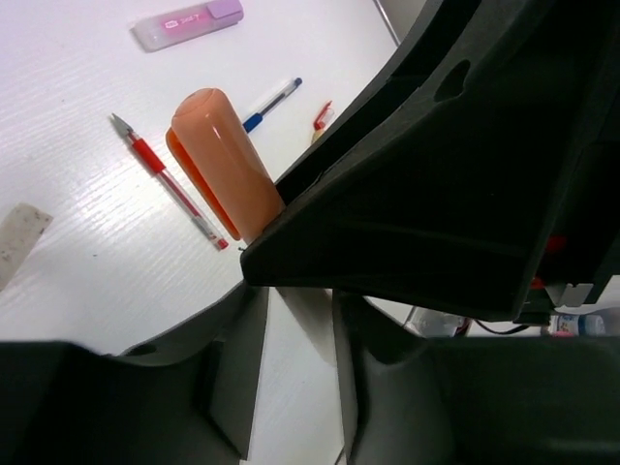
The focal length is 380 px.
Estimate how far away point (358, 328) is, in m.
0.087
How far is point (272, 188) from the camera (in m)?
0.116
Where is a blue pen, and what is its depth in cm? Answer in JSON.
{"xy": [253, 121], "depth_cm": 38.0}
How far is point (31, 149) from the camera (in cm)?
25.6
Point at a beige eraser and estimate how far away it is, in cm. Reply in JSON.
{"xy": [24, 225], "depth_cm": 24.1}
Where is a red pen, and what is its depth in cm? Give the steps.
Position in the image: (145, 152)
Endpoints: (112, 113), (224, 248)
Size in the image = √((224 - 112)² + (248 - 113)²) = 175 px
Real size ≈ 13.9 cm
Distance from the camera = focal length · real size / size in the image = 380 · 13.9 / 175 = 30.2 cm
